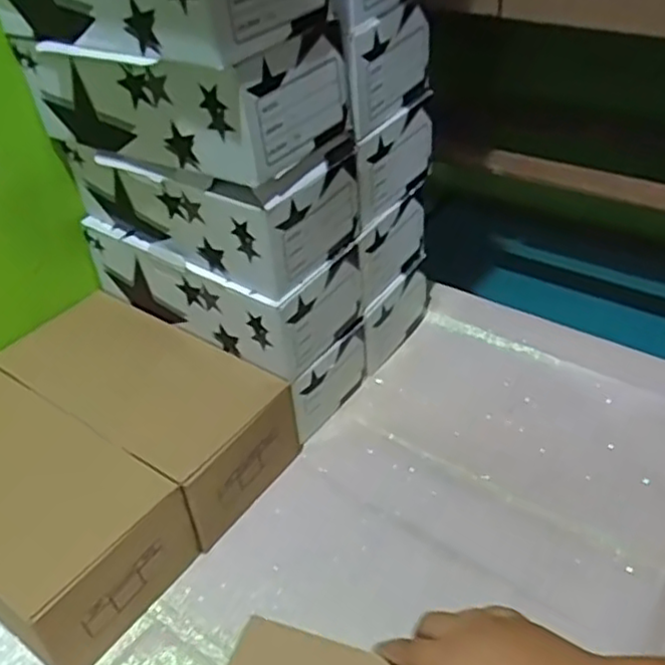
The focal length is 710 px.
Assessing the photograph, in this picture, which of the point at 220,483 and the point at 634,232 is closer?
the point at 220,483

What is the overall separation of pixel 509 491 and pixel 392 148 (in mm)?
339

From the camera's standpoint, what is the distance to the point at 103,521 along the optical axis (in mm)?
549

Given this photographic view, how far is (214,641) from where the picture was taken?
56.4 centimetres

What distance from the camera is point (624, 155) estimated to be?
1.009 m

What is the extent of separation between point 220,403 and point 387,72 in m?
0.322

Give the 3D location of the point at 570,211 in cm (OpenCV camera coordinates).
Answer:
(40.9, -20.8, 121.4)

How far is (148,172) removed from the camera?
0.598m

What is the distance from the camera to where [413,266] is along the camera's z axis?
0.773 m

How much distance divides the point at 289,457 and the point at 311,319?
145mm

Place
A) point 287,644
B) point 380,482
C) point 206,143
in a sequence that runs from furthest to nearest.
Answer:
point 380,482, point 206,143, point 287,644

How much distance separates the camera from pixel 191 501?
22.64 inches

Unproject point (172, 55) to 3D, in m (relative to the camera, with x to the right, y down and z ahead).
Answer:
(-0.109, -0.188, 0.479)

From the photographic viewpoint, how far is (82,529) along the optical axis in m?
0.545

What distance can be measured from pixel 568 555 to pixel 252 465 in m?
0.284

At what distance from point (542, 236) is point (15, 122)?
33.98 inches

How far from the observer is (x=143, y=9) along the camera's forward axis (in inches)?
18.50

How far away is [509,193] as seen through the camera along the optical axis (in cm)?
124.2

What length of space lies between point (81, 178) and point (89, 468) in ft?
0.950

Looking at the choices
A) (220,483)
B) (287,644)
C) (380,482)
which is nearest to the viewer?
(287,644)

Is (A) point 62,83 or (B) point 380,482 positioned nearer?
(A) point 62,83

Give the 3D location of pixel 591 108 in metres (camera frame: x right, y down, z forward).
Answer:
(0.354, -0.306, 0.966)
